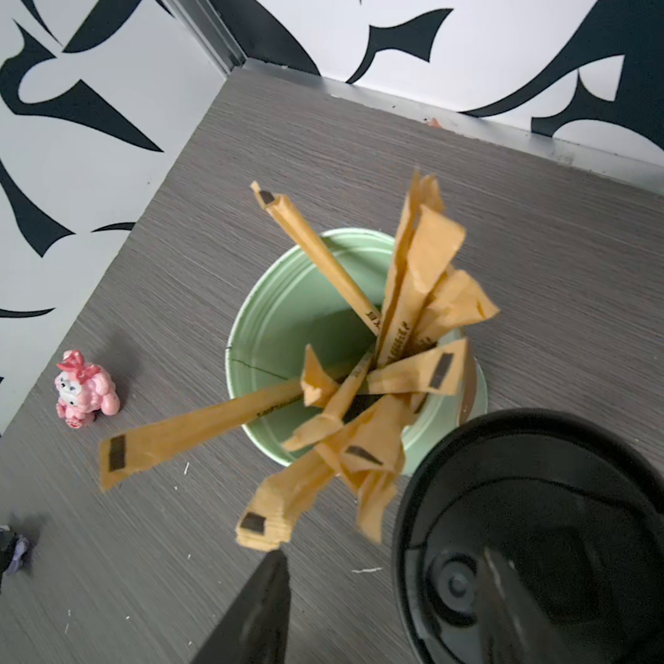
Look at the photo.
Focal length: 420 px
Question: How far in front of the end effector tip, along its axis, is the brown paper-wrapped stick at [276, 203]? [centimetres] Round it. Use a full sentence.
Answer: Depth-wise, along the approach, the brown paper-wrapped stick at [276, 203] lies in front of the fingers by 13 cm.

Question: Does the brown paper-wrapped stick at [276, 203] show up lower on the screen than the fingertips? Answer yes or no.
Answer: No.

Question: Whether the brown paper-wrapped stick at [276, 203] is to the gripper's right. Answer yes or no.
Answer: no

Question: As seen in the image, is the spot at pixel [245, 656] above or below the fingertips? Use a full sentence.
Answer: In the image, the spot at pixel [245, 656] is below the fingertips.

